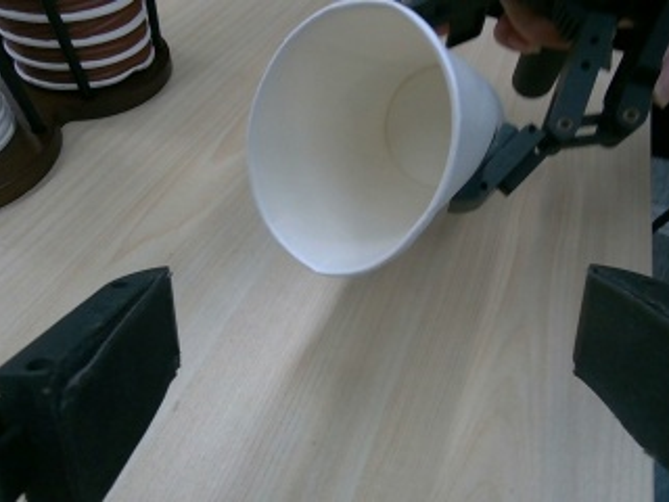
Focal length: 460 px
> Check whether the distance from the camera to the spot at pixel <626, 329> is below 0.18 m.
Yes.
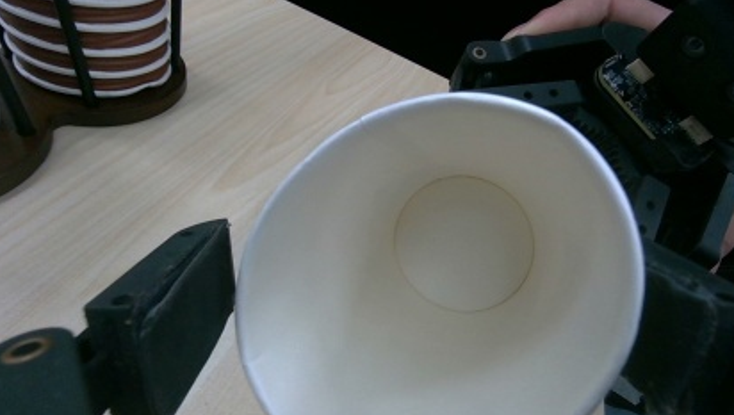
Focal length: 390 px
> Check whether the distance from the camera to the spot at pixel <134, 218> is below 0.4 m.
Yes.
